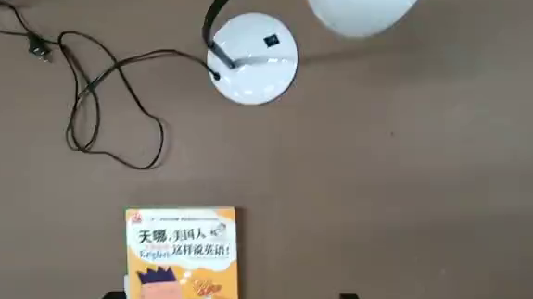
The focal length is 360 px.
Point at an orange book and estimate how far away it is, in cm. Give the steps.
Location: (180, 280)
Endpoints: (125, 283), (237, 283)
Apparent size = 237 - 125 = 112 px
Real size ≈ 18.3 cm
Distance from the camera = focal length · real size / apparent size = 360 · 18.3 / 112 = 58.8 cm
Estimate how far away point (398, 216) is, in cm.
55.1
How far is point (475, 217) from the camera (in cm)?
53.8
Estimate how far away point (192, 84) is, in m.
0.584
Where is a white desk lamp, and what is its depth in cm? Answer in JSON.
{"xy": [252, 71], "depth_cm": 55.8}
